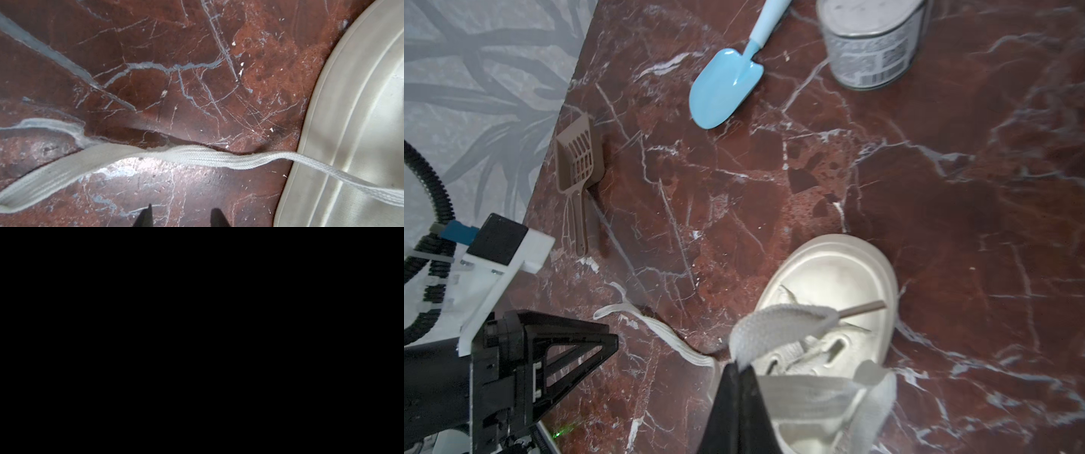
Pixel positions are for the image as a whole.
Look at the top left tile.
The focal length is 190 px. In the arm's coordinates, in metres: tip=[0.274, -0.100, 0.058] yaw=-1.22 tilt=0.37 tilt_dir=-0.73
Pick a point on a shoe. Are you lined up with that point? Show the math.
Shoe: pixel (370, 147)
Where the gripper would land: (156, 164)
Gap right in the picture ≈ 0.151 m
Gap up in the picture ≈ 0.010 m
Picture right, in the arm's axes = (cos(yaw), sin(yaw)) = (cos(-1.22), sin(-1.22)) = (0.344, -0.939)
Picture up, in the arm's axes = (-sin(yaw), cos(yaw)) = (0.939, 0.344)
Move = gap right × picture right + gap up × picture up = 0.151 × (0.344, -0.939) + 0.010 × (0.939, 0.344) = (0.061, -0.138) m
Target = tip + move = (0.274, -0.100) + (0.061, -0.138) = (0.335, -0.238) m
Length of the move = √(0.061² + (-0.138)²) = 0.151 m
Lined up (within 0.02 m)? 0.151 ≥ 0.02, so no
